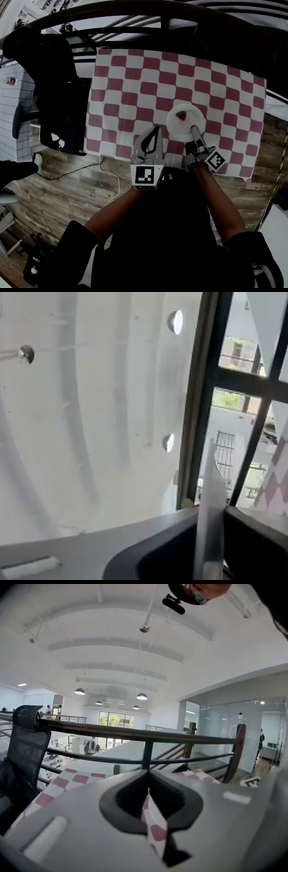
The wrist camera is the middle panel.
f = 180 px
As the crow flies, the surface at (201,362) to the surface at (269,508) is 42.4 cm.
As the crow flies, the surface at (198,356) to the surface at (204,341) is 4.4 cm.
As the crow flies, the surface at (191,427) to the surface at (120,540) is 49.2 cm.
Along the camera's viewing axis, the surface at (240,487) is 59.0 cm out.
